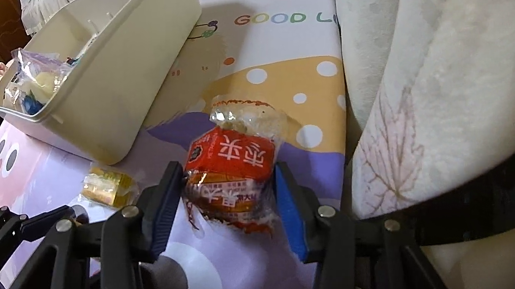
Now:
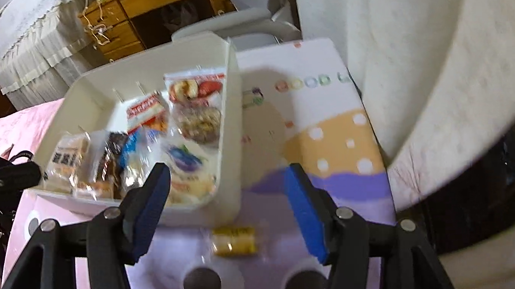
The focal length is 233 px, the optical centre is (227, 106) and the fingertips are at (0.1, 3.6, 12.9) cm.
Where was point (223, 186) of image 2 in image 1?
[70, 104]
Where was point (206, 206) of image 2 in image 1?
[45, 118]
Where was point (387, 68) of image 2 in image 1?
out of view
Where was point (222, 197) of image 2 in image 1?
[75, 117]
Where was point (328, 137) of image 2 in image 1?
[271, 84]
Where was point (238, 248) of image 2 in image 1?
[99, 192]
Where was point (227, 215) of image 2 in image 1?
[95, 148]
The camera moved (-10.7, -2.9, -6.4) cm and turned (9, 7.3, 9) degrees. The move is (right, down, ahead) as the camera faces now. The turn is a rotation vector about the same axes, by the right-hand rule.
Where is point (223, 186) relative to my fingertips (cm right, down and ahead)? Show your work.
In image 1: (70, 104)
Lens distortion: too large to triangulate
Depth by eye ≈ 16.8 cm
Right of the camera ≈ -0.3 cm
Down from the camera ≈ 6.1 cm
Offset = (right, down, depth) − fingertips = (-0.3, 6.1, 16.8) − (0.1, 3.6, 12.9) = (-0.4, 2.5, 3.9) cm
If I closed now, would that point be between the fingertips? no
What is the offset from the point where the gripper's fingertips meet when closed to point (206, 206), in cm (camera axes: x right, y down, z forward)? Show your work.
In image 1: (45, 118)
Lens distortion: too large to triangulate
Depth by eye ≈ 15.4 cm
Right of the camera ≈ -1.5 cm
Down from the camera ≈ 7.1 cm
Offset = (right, down, depth) − fingertips = (-1.5, 7.1, 15.4) − (0.1, 3.6, 12.9) = (-1.6, 3.5, 2.5) cm
If I closed now, would that point be between the fingertips? no
